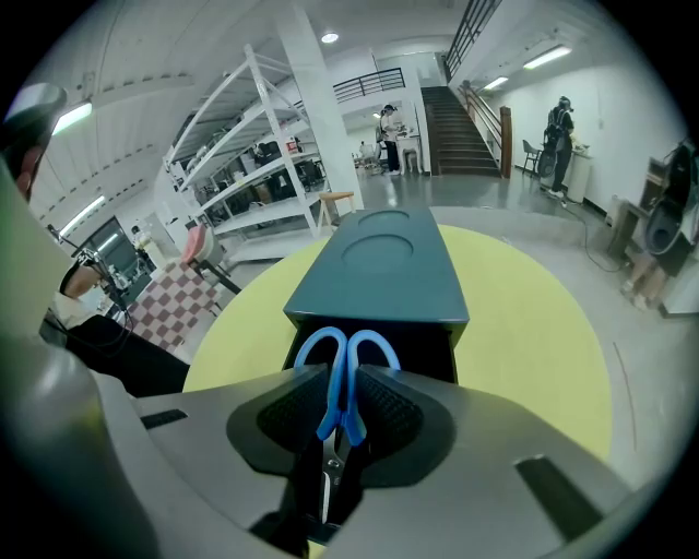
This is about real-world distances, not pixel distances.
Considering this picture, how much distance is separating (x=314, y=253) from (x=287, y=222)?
217.6cm

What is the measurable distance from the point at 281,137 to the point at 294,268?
1.163 m

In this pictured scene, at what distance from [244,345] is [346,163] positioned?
1.631 meters

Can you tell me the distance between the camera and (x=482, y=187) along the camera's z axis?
157.9 cm

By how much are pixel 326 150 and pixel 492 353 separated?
1693 millimetres

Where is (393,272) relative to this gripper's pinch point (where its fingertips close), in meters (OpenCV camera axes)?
(0.047, -0.061, 0.033)

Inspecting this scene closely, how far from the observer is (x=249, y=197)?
333.1 cm

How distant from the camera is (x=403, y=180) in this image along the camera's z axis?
2391mm

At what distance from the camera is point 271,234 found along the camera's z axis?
7.425 feet

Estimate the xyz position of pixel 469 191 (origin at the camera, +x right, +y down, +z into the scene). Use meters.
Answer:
(1.425, -1.056, 1.524)

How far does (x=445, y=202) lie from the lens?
4.608ft

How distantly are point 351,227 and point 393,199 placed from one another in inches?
72.39

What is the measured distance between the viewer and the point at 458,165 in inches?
88.39

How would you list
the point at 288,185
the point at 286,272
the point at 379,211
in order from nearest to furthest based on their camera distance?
1. the point at 379,211
2. the point at 286,272
3. the point at 288,185

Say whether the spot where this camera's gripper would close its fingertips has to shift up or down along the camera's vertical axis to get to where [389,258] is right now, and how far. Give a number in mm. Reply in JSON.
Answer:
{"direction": "up", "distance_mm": 76}

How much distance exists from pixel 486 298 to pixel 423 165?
3372mm

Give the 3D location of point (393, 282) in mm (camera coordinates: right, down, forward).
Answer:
(38, 1, 130)

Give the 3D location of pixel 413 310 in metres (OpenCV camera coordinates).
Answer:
(0.045, 0.020, 0.106)

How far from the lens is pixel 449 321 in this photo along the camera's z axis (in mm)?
92

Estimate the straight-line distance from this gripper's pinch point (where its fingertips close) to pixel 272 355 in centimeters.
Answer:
12.5

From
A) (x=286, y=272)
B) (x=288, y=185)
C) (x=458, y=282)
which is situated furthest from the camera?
(x=288, y=185)

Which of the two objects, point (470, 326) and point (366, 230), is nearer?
point (470, 326)

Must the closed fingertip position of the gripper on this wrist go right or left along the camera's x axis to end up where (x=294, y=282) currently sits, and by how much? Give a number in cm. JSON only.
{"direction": "left", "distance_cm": 8.8}

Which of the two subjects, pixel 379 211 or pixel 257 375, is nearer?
pixel 257 375

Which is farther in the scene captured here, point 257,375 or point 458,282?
point 257,375

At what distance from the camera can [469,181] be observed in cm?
181.6

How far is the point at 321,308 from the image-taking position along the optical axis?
0.127 meters
